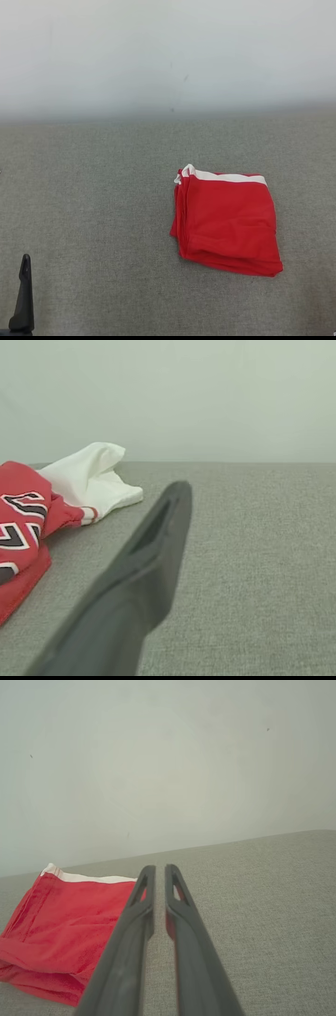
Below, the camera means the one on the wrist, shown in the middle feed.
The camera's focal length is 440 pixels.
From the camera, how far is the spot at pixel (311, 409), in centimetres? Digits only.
57.6
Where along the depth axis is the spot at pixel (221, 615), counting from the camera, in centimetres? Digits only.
27.4
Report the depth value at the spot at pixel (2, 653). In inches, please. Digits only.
11.0
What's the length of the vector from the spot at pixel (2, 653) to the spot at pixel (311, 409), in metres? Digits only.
0.463
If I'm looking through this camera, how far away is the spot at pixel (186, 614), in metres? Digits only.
0.280
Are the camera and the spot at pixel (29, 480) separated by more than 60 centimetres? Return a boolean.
false
